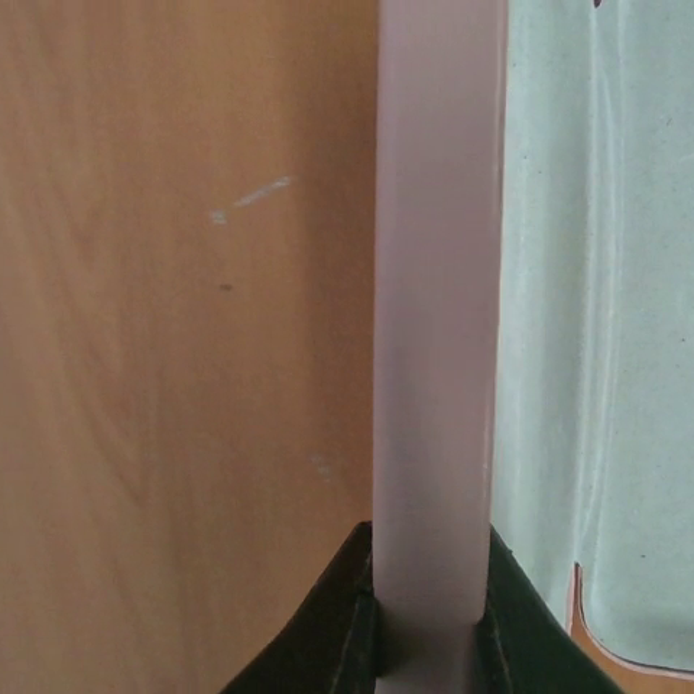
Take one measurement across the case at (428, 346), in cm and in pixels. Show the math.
Real size ≈ 1.4 cm
Edges: (375, 345), (496, 348)
Size in the image = √((496 - 375)² + (348 - 345)²) = 121 px
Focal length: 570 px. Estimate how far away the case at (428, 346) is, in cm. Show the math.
Distance = focal length · real size / size in the image = 570 · 1.4 / 121 = 6.6 cm
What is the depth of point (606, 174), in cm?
12.9
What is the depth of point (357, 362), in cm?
17.8
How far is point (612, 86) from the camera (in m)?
0.13
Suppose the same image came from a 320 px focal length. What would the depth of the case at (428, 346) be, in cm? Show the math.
Distance = focal length · real size / size in the image = 320 · 1.4 / 121 = 3.7 cm
